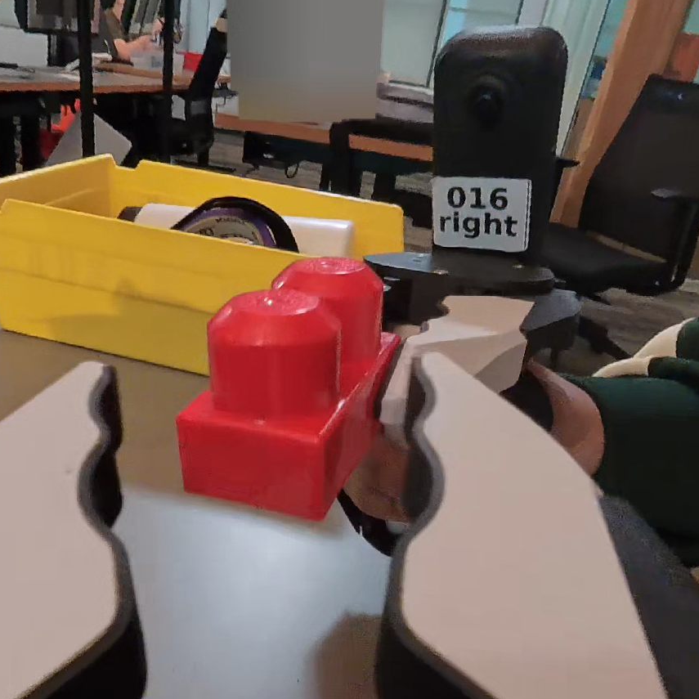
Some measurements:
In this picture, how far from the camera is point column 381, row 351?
16.4 cm
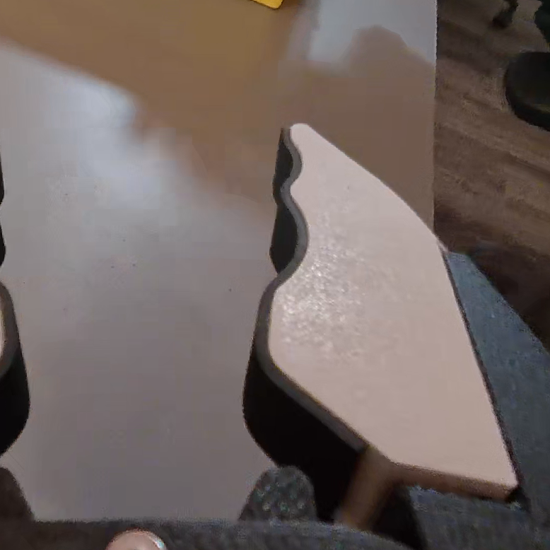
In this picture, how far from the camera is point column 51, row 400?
18.0 cm
